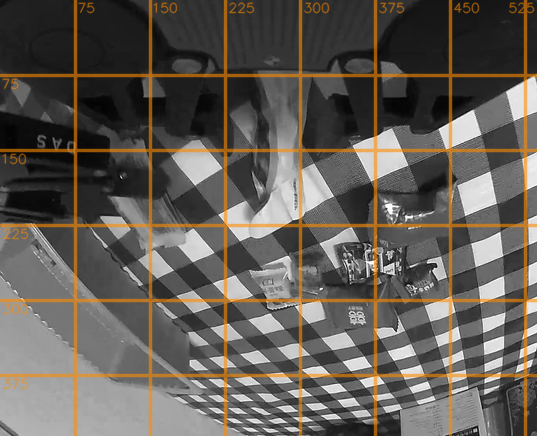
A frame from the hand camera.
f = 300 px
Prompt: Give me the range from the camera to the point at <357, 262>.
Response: About 20.7 cm from the camera.

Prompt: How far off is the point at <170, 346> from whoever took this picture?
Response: Depth: 28.2 cm.

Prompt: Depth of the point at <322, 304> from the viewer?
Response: 24.4 cm from the camera.

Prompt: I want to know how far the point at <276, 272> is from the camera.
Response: 23.2 cm or so.

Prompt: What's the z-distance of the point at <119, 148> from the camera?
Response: That's 18.0 cm.

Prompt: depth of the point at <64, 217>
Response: 17.6 cm, roughly.

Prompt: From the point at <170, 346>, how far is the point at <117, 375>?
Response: 17.3 cm or so.

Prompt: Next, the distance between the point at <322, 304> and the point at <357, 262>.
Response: I get 5.8 cm.

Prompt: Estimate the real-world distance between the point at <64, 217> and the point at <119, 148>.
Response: It comes to 6.4 cm.

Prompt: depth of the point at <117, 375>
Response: Maybe 35.6 cm.

